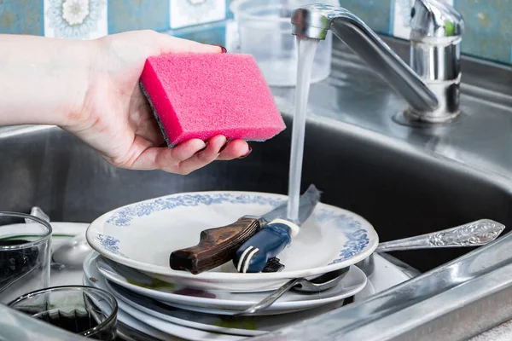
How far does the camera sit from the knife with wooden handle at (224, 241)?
About 81.8 cm from the camera.
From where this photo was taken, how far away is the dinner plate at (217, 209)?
The camera is 95.5 cm from the dinner plate at (217, 209).
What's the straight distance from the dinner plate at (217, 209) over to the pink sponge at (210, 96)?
approx 10.4 cm
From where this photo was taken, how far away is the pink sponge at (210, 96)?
89.4 cm or so.
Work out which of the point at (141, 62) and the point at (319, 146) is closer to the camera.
Should be the point at (141, 62).
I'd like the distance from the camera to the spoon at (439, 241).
The spoon at (439, 241) sits about 88.4 cm away.
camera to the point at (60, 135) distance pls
I'd say 109.0 cm.
